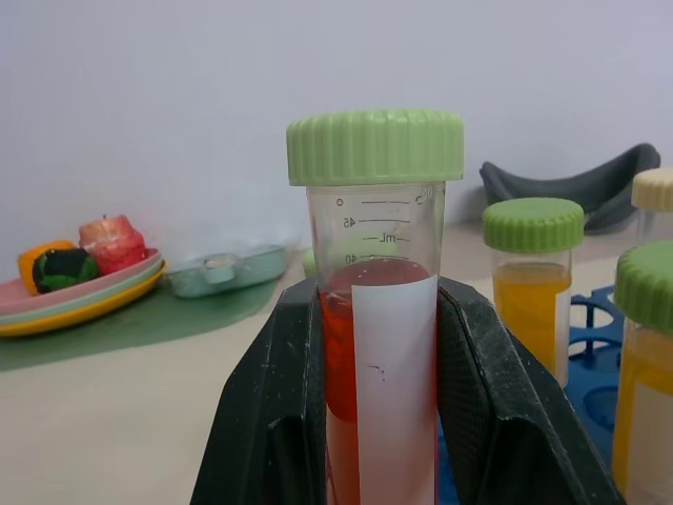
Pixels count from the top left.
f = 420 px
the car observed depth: Can't see any car
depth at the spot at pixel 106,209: 556 mm
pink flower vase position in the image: Not found
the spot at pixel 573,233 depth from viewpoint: 144 mm
